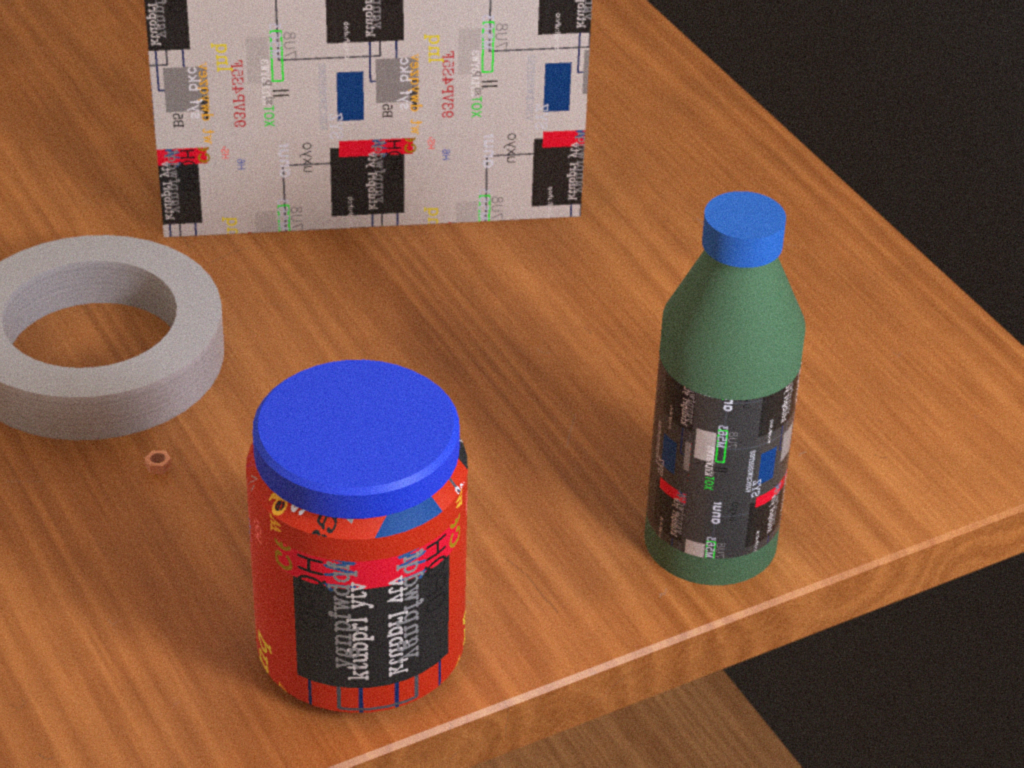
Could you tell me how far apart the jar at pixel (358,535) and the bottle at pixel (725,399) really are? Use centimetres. 15.5
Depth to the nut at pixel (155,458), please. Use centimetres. 101.7
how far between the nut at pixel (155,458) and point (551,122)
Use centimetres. 25.2
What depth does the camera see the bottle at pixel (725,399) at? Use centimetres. 90.7
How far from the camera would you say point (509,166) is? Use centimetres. 113.7
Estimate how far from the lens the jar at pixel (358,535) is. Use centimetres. 84.7
